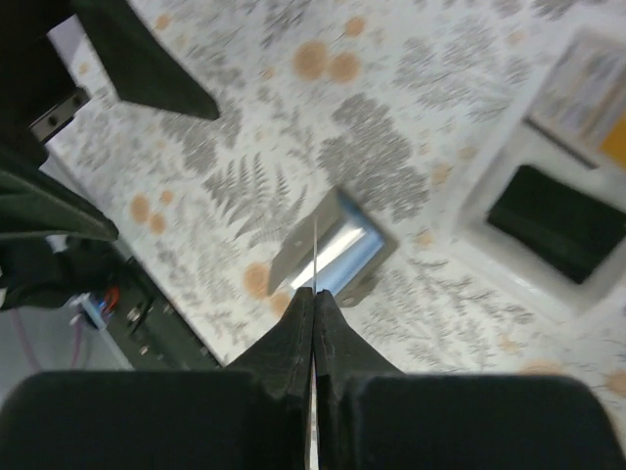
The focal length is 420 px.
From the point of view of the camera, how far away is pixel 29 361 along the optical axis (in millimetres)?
731

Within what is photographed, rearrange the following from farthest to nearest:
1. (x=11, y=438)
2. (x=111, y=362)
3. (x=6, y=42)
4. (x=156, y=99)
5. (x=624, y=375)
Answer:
(x=111, y=362) > (x=624, y=375) > (x=156, y=99) > (x=6, y=42) > (x=11, y=438)

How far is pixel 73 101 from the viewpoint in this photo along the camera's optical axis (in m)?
0.24

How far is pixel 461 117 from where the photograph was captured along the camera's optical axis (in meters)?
0.36

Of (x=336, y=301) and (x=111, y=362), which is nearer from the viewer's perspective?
(x=336, y=301)

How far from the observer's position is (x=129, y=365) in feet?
1.93

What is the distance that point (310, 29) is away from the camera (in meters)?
0.43

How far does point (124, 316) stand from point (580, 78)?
22.55 inches

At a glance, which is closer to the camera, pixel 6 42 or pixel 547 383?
pixel 547 383

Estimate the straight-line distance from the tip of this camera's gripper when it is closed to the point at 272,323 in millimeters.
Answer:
328

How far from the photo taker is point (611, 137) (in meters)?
0.25

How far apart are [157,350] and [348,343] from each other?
1.725 ft

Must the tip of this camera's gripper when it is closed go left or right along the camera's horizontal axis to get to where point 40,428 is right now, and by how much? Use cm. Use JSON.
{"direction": "left", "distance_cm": 2.1}

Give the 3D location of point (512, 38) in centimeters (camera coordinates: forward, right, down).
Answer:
(33.6, 15.9, -15.7)

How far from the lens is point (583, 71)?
0.25 metres

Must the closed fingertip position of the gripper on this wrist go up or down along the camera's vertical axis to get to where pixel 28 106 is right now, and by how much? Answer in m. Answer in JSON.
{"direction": "up", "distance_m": 0.087}

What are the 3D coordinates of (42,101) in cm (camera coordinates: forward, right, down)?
(22.8, -14.5, -7.2)

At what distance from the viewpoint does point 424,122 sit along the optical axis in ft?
1.23

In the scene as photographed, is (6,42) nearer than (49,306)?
Yes

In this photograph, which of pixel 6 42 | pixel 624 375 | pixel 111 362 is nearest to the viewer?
pixel 6 42

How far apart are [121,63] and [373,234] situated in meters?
0.24

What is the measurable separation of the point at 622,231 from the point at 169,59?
0.32 meters

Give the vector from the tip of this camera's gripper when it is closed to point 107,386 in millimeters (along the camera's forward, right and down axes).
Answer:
(-116, -17, -8)

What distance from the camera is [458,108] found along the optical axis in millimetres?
358

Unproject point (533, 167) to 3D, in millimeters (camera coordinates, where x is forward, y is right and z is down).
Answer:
(329, 173, -53)

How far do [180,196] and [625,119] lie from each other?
1.481 ft

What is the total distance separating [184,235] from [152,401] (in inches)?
20.38
